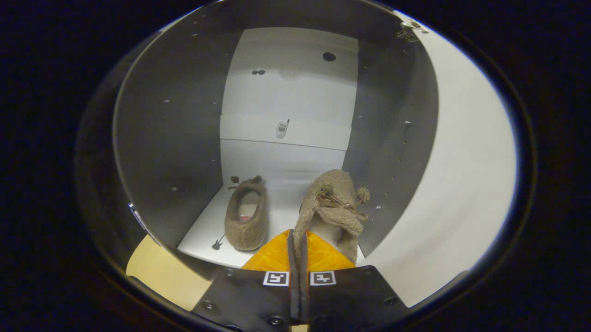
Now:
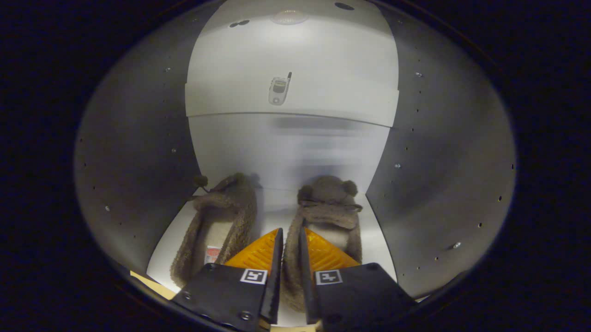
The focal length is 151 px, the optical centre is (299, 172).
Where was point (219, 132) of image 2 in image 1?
[242, 151]
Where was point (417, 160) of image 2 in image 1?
[356, 167]
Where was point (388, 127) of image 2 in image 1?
[344, 150]
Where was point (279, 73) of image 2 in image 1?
[282, 119]
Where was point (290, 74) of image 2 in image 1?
[288, 120]
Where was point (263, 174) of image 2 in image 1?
[268, 180]
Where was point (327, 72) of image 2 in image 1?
[309, 119]
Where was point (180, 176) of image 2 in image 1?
[212, 178]
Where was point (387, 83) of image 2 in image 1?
[345, 123]
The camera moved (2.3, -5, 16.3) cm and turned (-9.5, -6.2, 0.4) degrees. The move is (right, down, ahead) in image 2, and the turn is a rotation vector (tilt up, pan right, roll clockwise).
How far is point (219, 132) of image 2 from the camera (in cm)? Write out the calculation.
In image 1: (242, 151)
Lens distortion: too large to triangulate
Depth ~ 22.2 cm
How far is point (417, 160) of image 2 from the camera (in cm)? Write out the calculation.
In image 1: (356, 167)
Lens distortion: too large to triangulate
Depth ~ 14.3 cm
